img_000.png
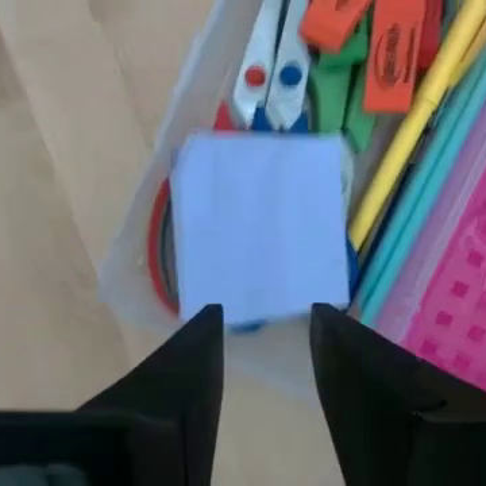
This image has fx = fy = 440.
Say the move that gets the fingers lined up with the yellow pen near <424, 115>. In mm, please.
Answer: 80 right, then 41 up
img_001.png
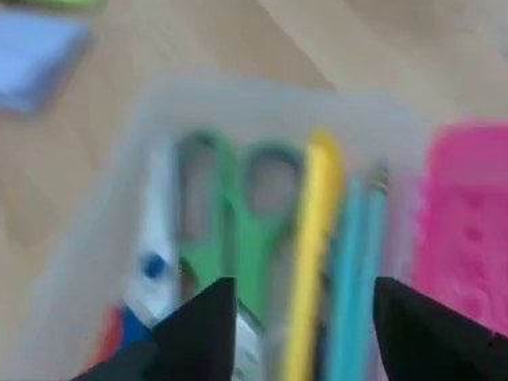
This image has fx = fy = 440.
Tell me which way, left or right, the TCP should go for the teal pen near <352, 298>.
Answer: right
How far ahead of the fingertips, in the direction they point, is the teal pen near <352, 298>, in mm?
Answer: 56
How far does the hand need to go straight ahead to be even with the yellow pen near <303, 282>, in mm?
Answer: 62
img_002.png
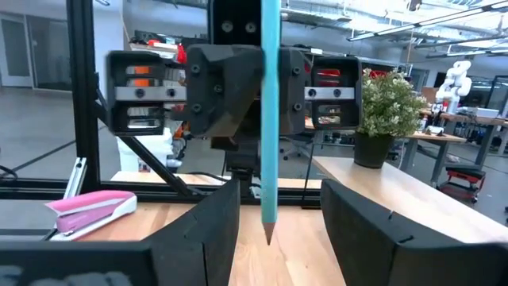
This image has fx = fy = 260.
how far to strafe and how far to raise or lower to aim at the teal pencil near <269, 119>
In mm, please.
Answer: 4 left, then 27 up
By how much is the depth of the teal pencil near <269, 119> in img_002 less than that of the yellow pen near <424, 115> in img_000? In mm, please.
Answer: 87
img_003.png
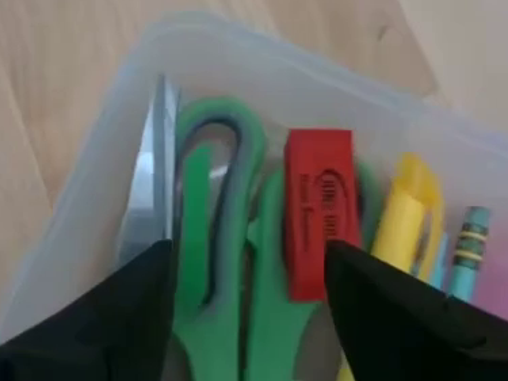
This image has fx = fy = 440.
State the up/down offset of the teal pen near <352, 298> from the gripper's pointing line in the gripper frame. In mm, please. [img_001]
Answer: 35 down
